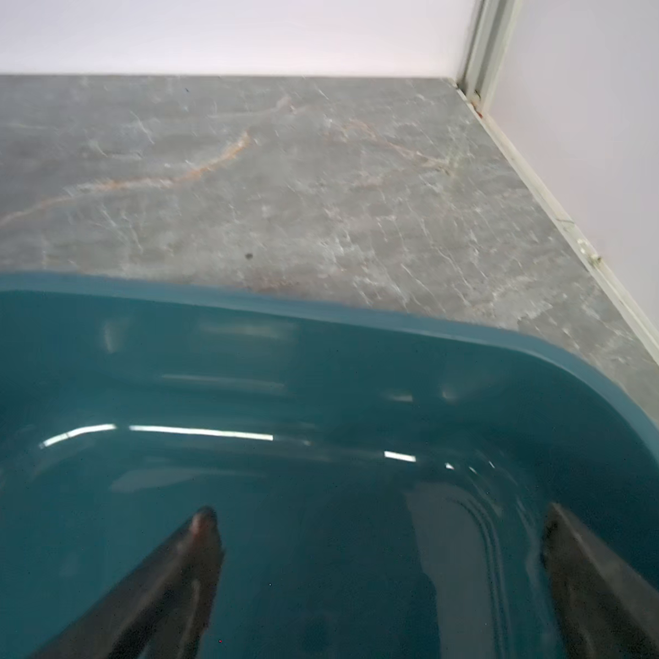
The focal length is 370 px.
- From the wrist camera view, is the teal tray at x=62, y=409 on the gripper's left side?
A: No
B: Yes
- B
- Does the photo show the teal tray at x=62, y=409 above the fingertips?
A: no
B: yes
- B
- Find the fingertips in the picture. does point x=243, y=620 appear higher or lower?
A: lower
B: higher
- A
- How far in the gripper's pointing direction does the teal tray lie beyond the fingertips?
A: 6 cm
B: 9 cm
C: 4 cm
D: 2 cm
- A
